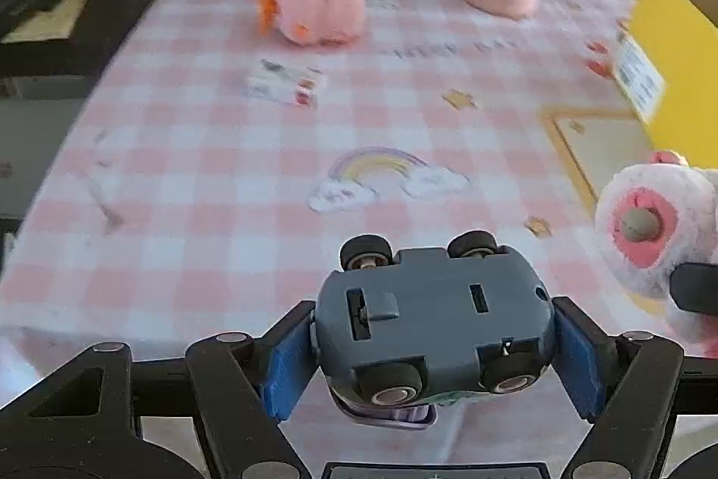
1. Dragging the pink plush toy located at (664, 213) to the right in the image: toward the centre or away from the centre?
away from the centre
2. If the photo were rotated 90 degrees clockwise, would the pink plush toy appear below or above the grey toy car?
below
3. Suppose both were swapped for identical balls at the same spots. Which ball would appear larger, the pink plush toy or the grey toy car?
the grey toy car
4. If you cropped rows off the top of the photo one at a time, which of the grey toy car or the pink plush toy would disappear first?
the pink plush toy
5. Suppose the gripper picks items starting from the bottom of the frame and working up. Which of the grey toy car or the pink plush toy does it pick second?
the pink plush toy
